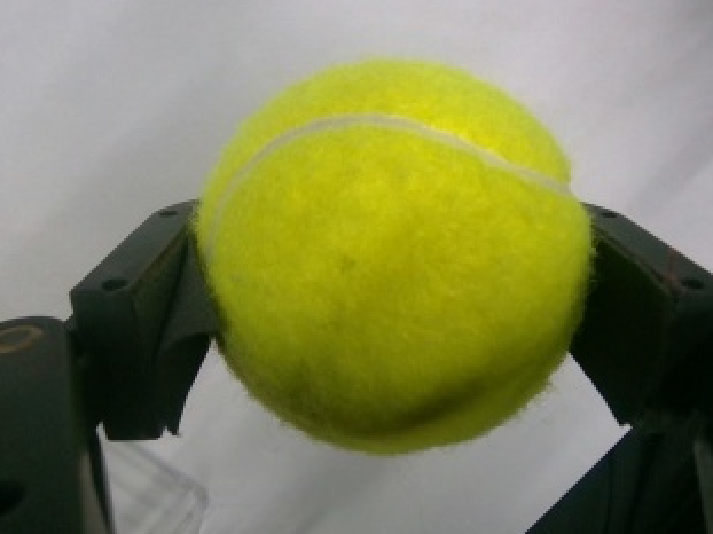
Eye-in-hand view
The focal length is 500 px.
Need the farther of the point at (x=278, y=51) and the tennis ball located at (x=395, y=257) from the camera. the point at (x=278, y=51)
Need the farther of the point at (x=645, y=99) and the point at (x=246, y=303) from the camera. the point at (x=645, y=99)
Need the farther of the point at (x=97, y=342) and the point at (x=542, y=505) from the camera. the point at (x=542, y=505)
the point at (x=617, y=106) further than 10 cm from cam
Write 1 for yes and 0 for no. 1
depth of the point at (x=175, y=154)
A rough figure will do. about 17 cm
